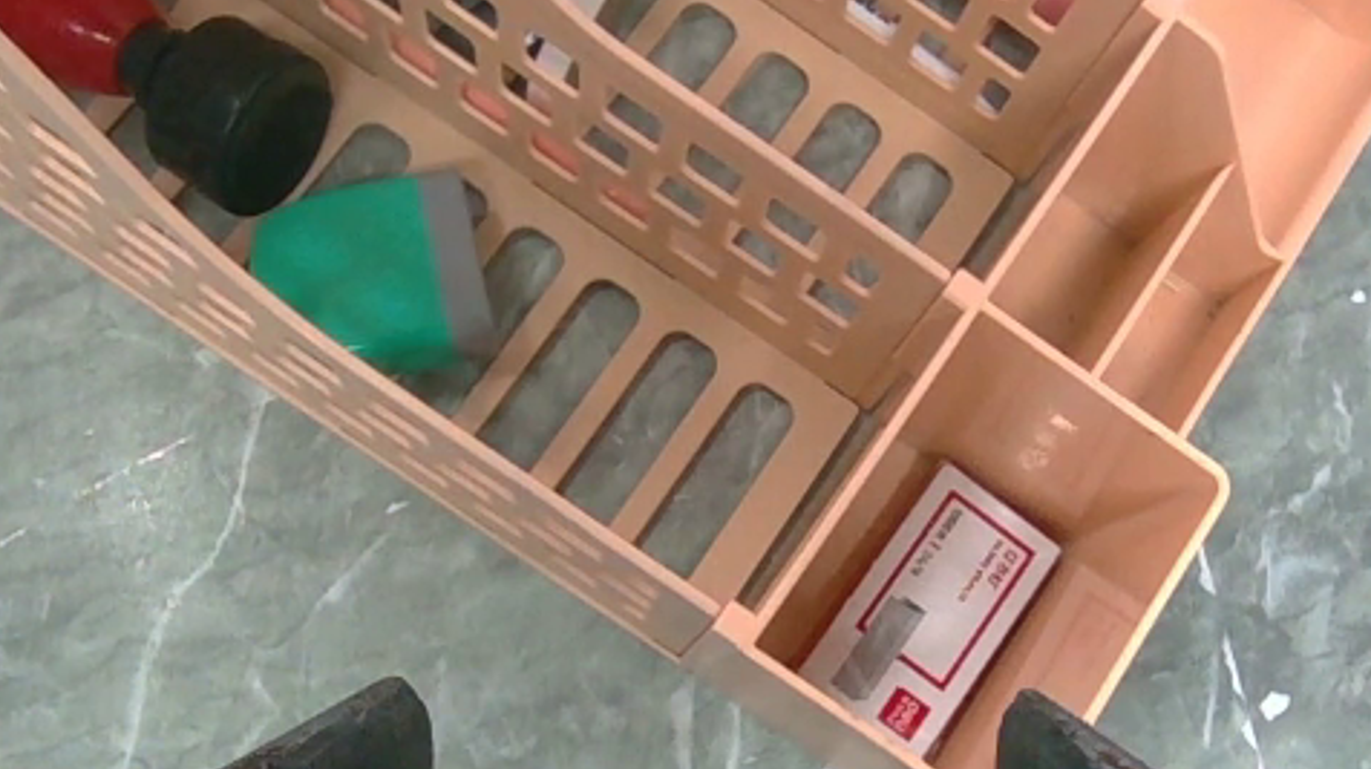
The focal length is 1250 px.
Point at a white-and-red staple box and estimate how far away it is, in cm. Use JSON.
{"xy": [934, 606], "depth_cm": 30.7}
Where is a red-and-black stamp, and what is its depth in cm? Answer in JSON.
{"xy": [119, 50], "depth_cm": 28.2}
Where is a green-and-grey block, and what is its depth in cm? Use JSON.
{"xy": [375, 266], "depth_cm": 28.9}
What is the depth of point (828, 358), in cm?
30.8
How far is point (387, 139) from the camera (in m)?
0.32
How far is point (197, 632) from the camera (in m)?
0.30
